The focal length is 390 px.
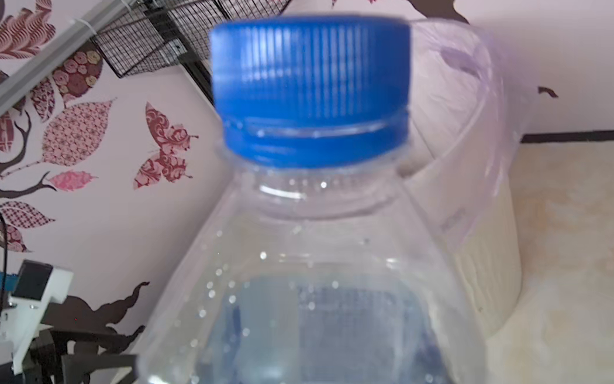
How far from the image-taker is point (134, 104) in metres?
0.824

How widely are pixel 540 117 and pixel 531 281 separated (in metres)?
0.281

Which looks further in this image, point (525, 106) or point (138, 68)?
point (138, 68)

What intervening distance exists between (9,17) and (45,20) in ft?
0.170

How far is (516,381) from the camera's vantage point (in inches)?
17.49

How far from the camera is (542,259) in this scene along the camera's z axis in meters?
0.505

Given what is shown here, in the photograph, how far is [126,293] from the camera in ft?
2.759

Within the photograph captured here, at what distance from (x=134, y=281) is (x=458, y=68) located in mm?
744

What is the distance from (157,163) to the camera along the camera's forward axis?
871 millimetres

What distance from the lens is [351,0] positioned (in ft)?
2.074

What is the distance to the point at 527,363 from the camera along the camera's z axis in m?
0.447

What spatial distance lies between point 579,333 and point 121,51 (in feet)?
2.770

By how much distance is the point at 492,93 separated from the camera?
0.303m

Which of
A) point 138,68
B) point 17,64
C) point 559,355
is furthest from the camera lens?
point 138,68

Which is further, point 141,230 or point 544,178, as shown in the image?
point 141,230

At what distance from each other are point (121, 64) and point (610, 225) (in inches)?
33.34

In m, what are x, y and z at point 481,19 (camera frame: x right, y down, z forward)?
(0.262, -0.244, 0.562)

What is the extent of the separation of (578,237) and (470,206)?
0.277 metres

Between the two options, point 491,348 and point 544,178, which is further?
point 544,178

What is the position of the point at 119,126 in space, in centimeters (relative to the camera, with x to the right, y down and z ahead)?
(-38.1, -12.9, 80.3)

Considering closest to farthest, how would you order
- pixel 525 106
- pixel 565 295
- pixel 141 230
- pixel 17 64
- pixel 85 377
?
pixel 525 106 < pixel 85 377 < pixel 565 295 < pixel 17 64 < pixel 141 230

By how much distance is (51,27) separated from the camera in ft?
2.274

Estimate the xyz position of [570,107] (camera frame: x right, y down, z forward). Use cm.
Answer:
(41.6, -12.6, 59.8)
